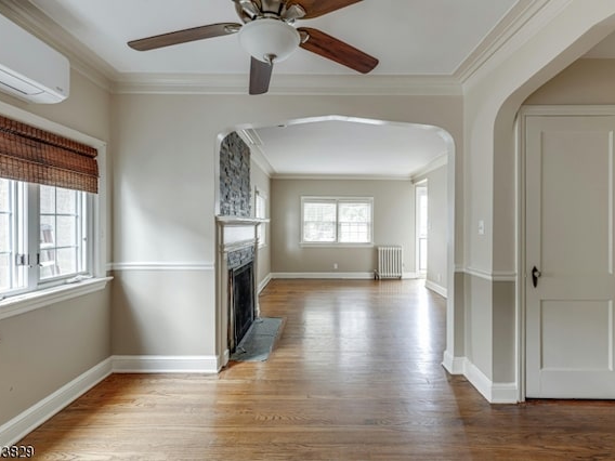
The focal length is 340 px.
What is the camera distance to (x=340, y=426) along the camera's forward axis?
84.5 inches

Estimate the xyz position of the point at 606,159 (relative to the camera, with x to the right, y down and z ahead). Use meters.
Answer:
(2.13, -0.50, 2.33)

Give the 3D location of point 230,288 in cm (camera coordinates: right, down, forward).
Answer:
(-75, 57, 336)

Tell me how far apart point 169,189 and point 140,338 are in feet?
4.25

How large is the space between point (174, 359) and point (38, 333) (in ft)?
3.37

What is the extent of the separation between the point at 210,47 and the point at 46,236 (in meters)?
1.72

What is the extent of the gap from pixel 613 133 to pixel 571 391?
1.86 meters

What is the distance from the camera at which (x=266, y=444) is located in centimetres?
200

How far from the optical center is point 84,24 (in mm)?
2168

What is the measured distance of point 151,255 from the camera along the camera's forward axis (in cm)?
295

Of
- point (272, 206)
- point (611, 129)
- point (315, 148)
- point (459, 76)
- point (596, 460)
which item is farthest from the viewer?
point (272, 206)

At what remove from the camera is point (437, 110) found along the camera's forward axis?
9.44 ft

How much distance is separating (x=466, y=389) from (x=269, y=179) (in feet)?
20.8

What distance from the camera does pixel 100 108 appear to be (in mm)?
2834

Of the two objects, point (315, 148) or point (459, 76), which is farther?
point (315, 148)

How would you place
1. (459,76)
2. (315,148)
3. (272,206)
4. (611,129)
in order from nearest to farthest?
1. (611,129)
2. (459,76)
3. (315,148)
4. (272,206)

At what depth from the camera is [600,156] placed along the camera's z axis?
7.66 feet

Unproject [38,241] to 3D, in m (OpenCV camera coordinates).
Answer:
(-1.75, 0.07, 2.30)

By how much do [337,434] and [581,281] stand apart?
6.53 feet

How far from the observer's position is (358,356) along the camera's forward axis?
330 cm

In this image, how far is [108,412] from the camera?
2.35 meters

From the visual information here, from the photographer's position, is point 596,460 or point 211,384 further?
point 211,384

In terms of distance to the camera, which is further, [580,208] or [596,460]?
[580,208]
